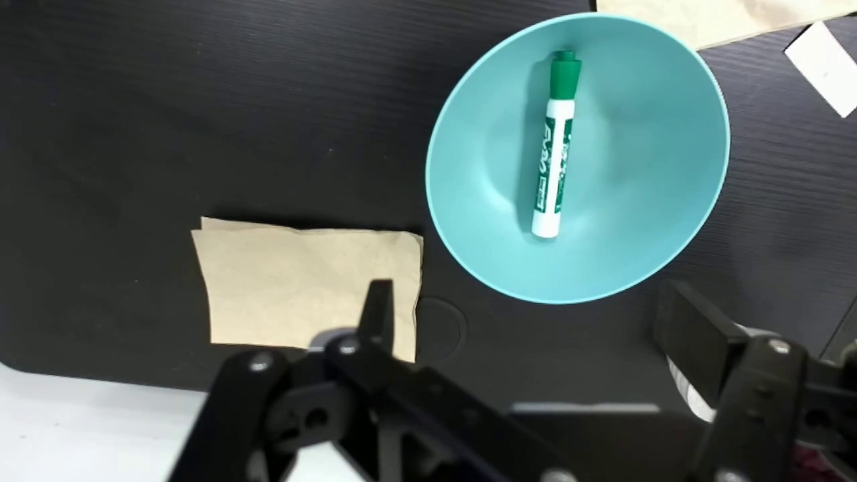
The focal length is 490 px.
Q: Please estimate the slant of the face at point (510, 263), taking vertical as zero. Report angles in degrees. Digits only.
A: 17
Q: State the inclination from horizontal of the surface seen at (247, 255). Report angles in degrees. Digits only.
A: 4
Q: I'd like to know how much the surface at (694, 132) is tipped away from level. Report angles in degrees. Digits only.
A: 66
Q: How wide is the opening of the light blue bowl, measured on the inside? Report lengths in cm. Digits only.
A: 16
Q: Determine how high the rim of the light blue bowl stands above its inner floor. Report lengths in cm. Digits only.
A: 6
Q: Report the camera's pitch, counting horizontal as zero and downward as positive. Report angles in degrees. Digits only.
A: 65
